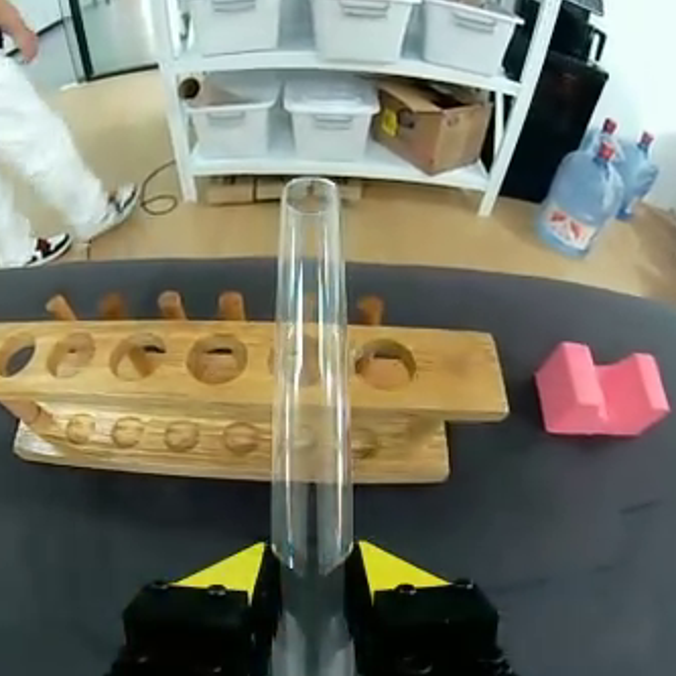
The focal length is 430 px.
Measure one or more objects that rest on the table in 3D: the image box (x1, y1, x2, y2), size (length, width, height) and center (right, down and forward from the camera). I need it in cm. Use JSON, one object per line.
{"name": "pink foam block", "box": [536, 343, 670, 436], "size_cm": [8.3, 4.2, 4.0], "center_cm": [16.2, 3.3, 22.9]}

